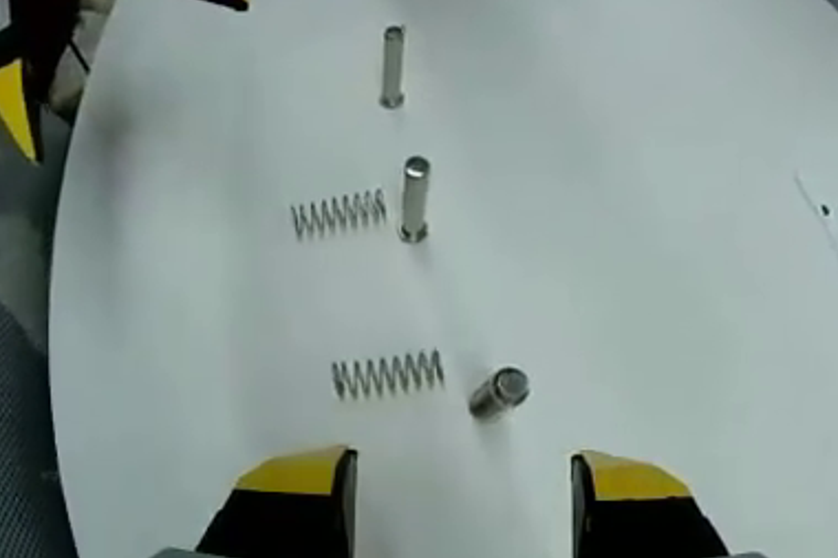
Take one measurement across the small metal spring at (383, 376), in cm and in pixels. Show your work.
Physical size ≈ 5.4 cm
Opposite edges: (333, 382), (442, 369)
Size in pixels = √((442 − 333)² + (382 − 369)²) = 110 px
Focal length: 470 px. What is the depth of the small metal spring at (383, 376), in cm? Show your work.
Depth = focal length × physical size / size in pixels = 470 × 5.4 / 110 = 23.1 cm
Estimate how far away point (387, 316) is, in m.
0.234
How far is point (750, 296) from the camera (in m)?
0.267
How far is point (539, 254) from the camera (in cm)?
26.1
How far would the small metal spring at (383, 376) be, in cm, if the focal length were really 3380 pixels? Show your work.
Depth = focal length × physical size / size in pixels = 3380 × 5.4 / 110 = 165.9 cm
